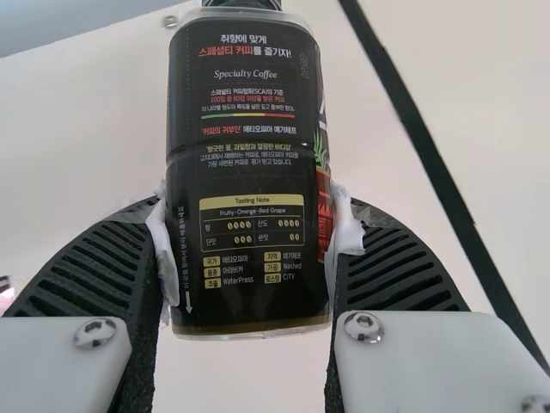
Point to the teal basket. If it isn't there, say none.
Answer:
none
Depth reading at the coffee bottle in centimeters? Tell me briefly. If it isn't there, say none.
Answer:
Roughly 9.7cm from the viewpoint.
